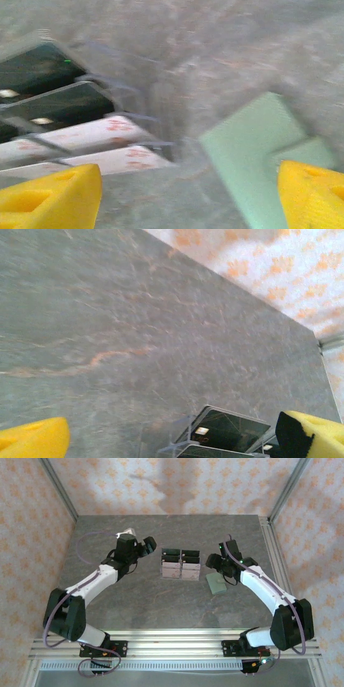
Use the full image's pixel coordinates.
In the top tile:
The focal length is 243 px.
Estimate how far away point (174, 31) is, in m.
0.237
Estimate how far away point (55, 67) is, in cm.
15.4
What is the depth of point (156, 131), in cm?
23.7
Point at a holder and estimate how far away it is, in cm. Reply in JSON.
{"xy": [258, 151], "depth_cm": 19.8}
